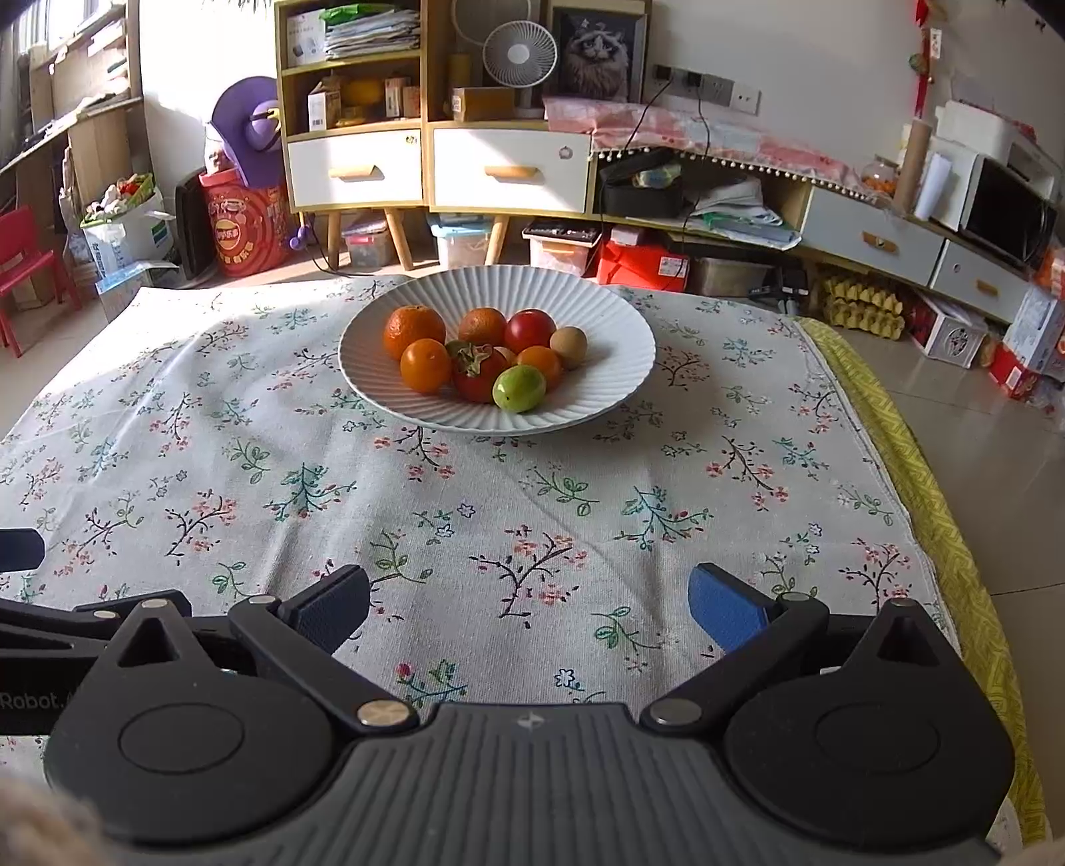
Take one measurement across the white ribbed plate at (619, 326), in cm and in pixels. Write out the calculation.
True span ≈ 20.7 cm
Opposite edges: (338, 347), (655, 356)
Apparent span = √((655 - 338)² + (356 - 347)²) = 317 px
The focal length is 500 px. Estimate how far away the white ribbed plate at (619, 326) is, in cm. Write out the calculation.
Depth = focal length × true span / apparent span = 500 × 20.7 / 317 = 32.6 cm
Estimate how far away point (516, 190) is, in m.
1.047
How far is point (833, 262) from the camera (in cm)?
104.2
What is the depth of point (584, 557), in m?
0.237
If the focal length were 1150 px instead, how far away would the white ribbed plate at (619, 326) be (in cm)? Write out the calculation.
Depth = focal length × true span / apparent span = 1150 × 20.7 / 317 = 75.1 cm
